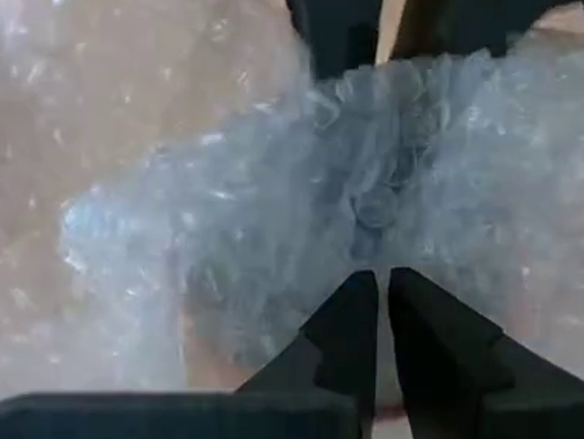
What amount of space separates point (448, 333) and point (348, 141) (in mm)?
49

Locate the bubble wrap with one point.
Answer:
(371,235)

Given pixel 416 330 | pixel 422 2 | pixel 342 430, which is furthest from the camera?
pixel 422 2

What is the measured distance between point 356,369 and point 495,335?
0.076 ft

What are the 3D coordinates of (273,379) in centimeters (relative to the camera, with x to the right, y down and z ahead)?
(-0.2, 2.0, 6.2)

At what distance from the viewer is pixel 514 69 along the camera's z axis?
0.100 metres

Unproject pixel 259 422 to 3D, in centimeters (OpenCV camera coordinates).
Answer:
(-0.2, 1.4, 3.5)

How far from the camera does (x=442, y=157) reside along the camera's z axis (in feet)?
0.342

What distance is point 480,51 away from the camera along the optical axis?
0.102m

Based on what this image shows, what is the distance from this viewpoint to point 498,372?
6.1 cm

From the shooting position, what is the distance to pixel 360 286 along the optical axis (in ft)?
0.305

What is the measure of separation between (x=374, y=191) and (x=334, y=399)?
0.254 feet

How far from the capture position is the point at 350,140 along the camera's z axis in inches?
4.20

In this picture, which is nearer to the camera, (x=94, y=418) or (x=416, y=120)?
(x=94, y=418)

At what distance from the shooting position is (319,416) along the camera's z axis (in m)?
0.035

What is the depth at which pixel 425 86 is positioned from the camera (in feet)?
0.335

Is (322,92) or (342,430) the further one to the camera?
(322,92)
